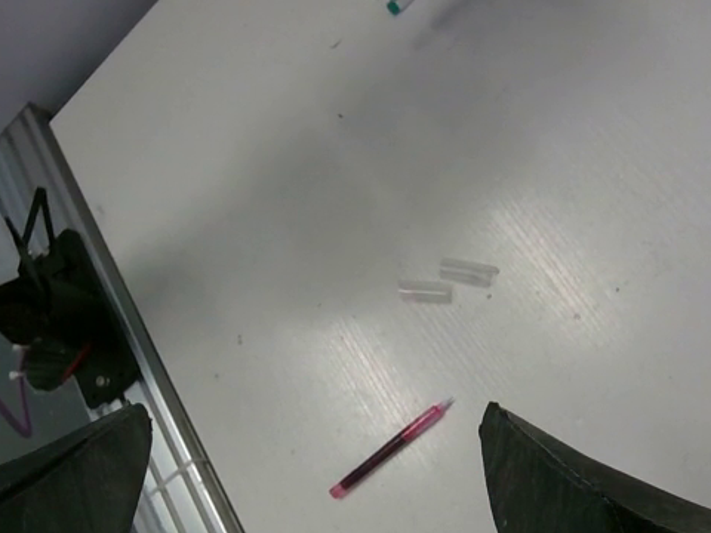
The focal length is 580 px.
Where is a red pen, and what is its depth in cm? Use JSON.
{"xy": [437, 410], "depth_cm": 43.8}
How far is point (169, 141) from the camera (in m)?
0.601
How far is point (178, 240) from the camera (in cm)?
57.7
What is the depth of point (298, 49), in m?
0.545
